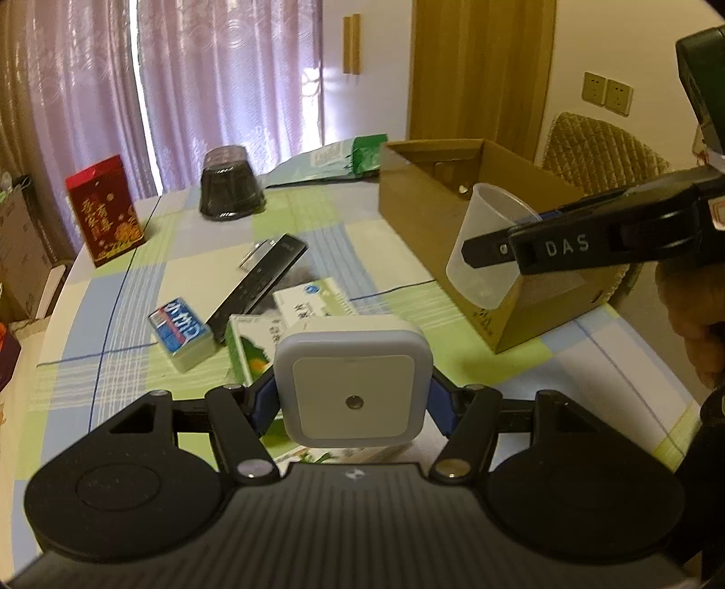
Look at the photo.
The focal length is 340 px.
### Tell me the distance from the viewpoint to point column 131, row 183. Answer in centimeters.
126.1 centimeters.

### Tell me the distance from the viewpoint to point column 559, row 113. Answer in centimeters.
76.0 centimeters.

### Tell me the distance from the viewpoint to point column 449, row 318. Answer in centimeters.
38.5 centimeters.

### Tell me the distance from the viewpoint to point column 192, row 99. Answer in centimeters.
118.4 centimeters.

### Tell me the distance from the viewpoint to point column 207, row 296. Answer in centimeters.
40.9 centimeters.

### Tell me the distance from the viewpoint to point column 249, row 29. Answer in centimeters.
105.8 centimeters.

